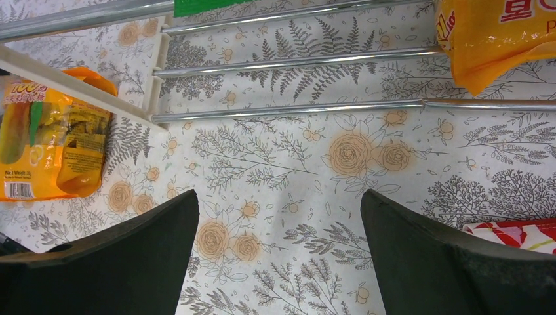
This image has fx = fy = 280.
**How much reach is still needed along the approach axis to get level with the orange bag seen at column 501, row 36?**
8.8 cm.

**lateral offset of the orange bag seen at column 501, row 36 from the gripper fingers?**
Probably 13.7 cm to the right.

